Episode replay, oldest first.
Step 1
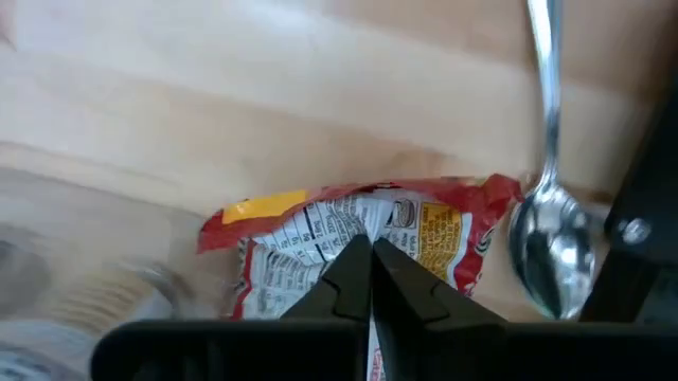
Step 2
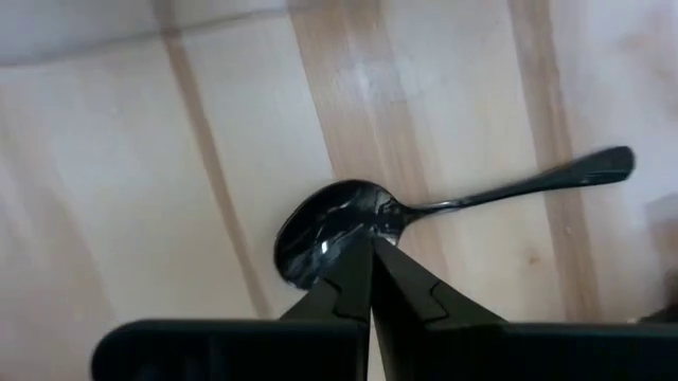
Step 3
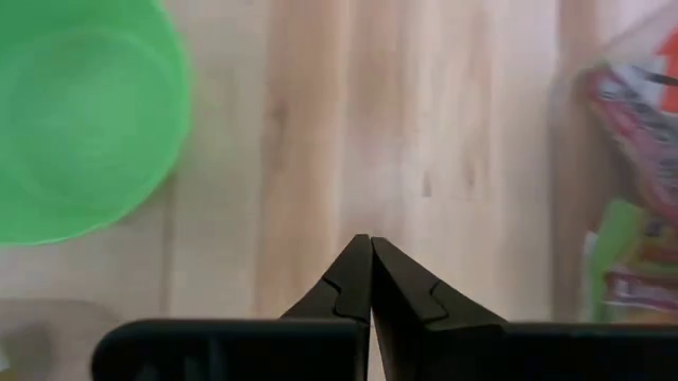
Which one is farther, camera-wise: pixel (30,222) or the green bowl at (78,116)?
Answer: the green bowl at (78,116)
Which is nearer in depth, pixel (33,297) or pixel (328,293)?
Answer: pixel (328,293)
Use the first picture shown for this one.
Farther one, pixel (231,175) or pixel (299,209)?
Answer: pixel (231,175)
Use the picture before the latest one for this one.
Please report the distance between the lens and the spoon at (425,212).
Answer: 140 millimeters
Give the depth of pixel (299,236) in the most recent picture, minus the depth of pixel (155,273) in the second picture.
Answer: 70 millimeters
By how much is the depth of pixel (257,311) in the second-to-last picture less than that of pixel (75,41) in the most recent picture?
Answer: 47 millimeters
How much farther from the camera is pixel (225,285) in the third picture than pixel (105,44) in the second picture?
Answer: 74 millimeters
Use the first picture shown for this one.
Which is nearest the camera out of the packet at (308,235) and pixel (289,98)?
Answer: the packet at (308,235)
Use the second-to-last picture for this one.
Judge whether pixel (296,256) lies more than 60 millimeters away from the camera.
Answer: yes
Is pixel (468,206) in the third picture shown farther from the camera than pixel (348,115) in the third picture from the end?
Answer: yes
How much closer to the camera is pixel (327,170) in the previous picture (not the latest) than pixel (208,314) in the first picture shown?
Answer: 48 millimeters
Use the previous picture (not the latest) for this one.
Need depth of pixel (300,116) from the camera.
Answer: 126 millimeters
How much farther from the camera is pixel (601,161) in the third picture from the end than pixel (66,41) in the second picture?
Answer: 51 millimeters
